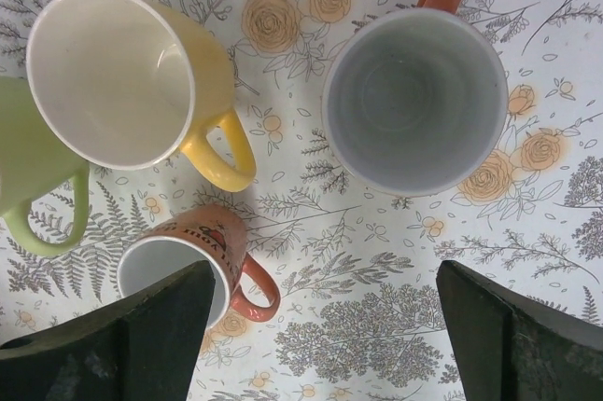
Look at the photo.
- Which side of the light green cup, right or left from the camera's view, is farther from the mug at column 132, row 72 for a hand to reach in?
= left
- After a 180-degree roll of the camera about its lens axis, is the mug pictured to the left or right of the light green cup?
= left
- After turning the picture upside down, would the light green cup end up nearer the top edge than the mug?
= yes
